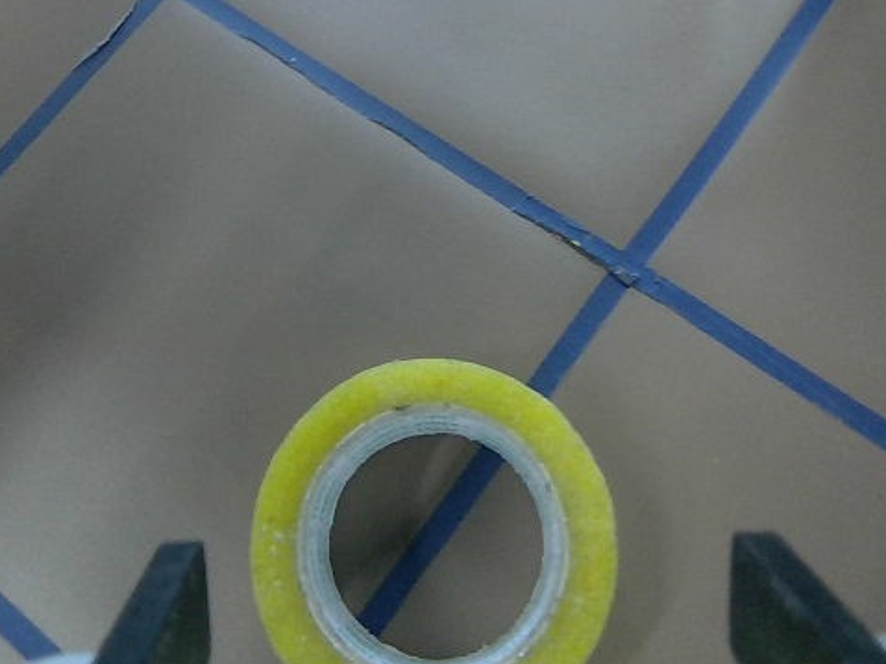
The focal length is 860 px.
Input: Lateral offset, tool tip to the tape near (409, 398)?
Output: The left/right displacement of the tape near (409, 398) relative to the tool tip is 10 millimetres to the left.
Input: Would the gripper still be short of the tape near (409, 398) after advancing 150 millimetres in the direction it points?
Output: no
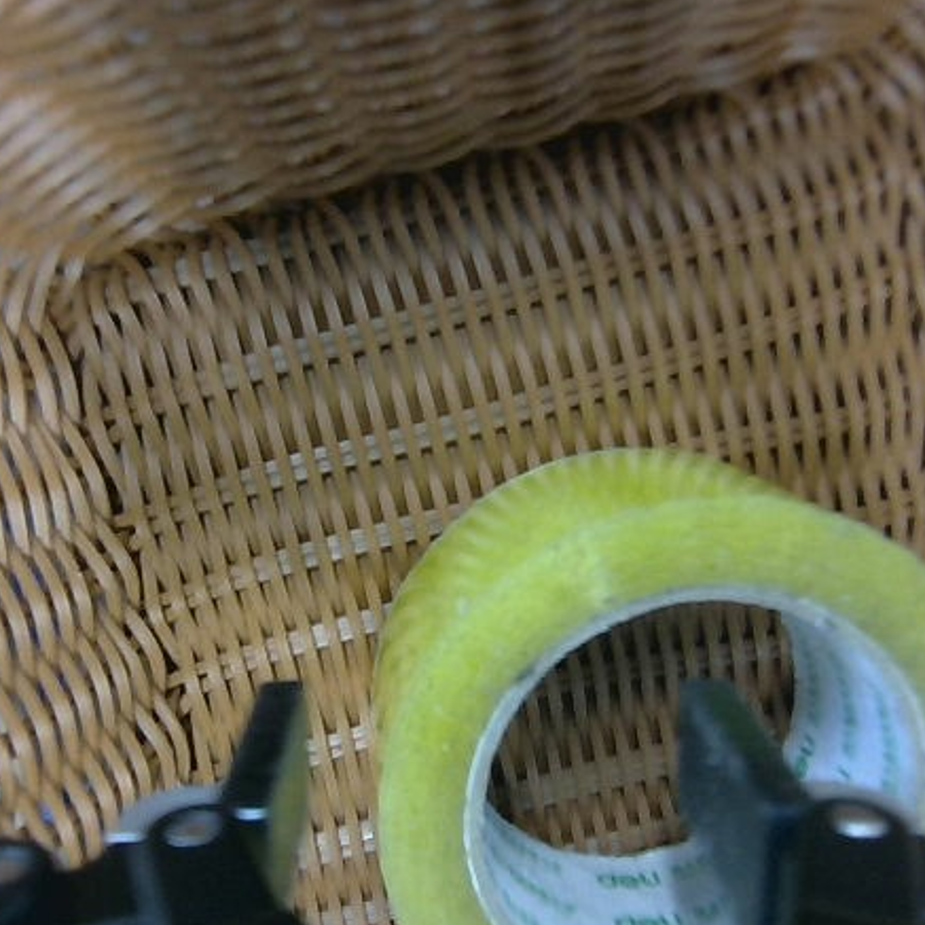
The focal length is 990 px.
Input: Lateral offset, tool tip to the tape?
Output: The left/right displacement of the tape relative to the tool tip is 17 millimetres to the right.
